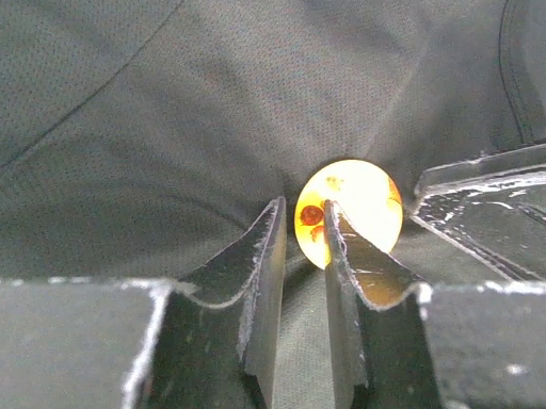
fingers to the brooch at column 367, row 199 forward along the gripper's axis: 9 mm
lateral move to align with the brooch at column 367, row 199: 25 mm right
